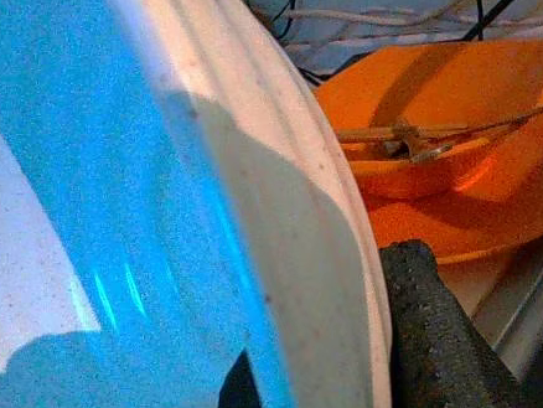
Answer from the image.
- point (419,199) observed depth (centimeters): 32.5
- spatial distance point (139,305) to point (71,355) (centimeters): 3.0
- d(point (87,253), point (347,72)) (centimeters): 29.9
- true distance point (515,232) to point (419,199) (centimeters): 7.8
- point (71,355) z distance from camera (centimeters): 17.1
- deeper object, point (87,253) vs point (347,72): point (347,72)
